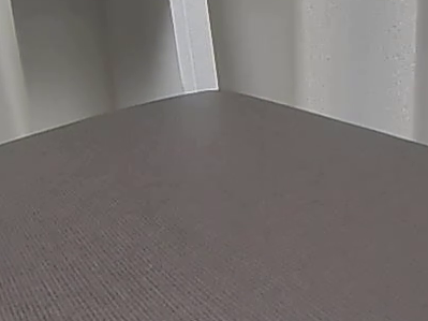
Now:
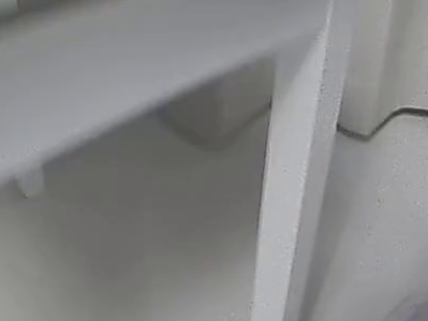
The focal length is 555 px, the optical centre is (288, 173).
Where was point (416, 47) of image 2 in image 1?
out of view
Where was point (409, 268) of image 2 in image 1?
out of view
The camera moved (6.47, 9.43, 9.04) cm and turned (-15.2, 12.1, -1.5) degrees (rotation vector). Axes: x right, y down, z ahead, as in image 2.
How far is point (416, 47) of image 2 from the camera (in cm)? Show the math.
In image 1: out of view, so can't triangulate
Estimated depth ≈ 73.4 cm
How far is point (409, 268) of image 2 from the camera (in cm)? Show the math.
In image 1: out of view, so can't triangulate
Estimated depth ≈ 60.6 cm
